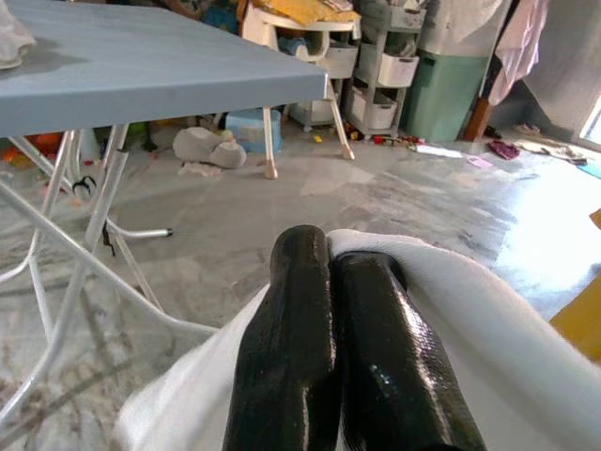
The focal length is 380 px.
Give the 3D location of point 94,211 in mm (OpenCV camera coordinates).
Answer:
(-404, -23, 729)

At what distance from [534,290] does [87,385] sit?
1409mm

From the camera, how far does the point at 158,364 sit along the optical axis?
3.086ft

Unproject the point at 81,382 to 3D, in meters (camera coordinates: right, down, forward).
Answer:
(-0.519, 0.369, 0.880)

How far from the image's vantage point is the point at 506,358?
7.1 cm

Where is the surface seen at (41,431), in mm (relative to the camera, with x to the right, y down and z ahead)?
(-550, 434, 795)

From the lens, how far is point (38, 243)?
1.016 meters

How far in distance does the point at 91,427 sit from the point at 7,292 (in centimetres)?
53.1

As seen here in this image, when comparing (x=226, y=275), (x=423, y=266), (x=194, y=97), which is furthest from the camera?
(x=226, y=275)

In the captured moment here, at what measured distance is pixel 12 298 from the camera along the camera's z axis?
1067 mm

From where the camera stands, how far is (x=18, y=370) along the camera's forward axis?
2.951ft

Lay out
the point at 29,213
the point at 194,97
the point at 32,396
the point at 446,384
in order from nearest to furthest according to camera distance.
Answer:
the point at 446,384, the point at 194,97, the point at 29,213, the point at 32,396

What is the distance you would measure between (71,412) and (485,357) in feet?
3.306

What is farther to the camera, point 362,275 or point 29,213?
point 29,213

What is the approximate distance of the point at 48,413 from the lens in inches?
32.36

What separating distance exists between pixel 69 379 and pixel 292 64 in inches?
33.78

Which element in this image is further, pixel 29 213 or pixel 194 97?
pixel 29 213

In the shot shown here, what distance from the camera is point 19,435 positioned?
78.6cm

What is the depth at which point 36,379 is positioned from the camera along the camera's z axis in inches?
31.23

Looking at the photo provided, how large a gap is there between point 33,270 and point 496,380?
115.8cm

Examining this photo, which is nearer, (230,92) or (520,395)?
(520,395)

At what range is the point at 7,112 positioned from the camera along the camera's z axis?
0.404 meters

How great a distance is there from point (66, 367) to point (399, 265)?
106.5 cm
